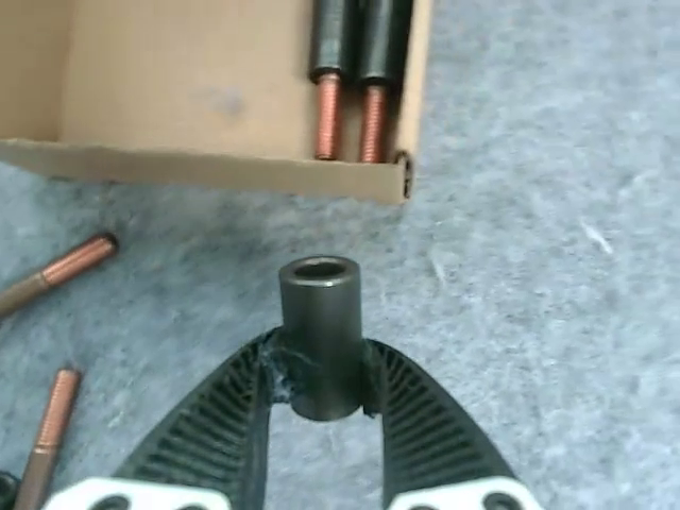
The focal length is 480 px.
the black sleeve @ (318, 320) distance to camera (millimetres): 104
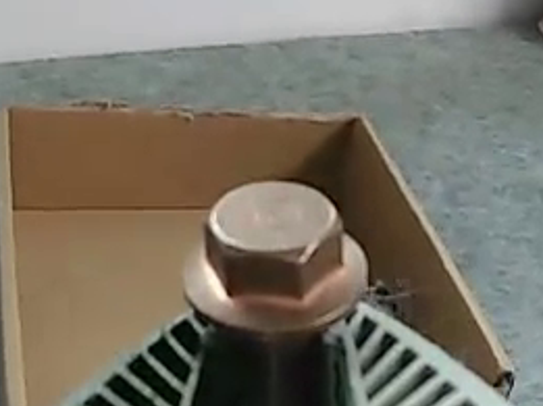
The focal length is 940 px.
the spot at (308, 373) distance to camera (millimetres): 115
